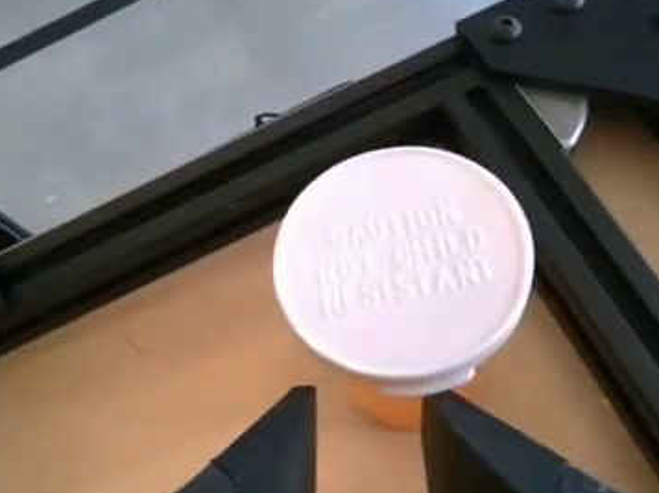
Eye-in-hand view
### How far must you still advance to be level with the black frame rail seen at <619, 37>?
Something like 8cm.

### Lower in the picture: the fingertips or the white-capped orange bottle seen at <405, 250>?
In the picture, the fingertips appear lower than the white-capped orange bottle seen at <405, 250>.

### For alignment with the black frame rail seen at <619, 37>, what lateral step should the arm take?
Roughly 7cm to the right for the black frame rail seen at <619, 37>.

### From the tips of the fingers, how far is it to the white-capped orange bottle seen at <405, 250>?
Something like 3cm.

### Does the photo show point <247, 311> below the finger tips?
No.

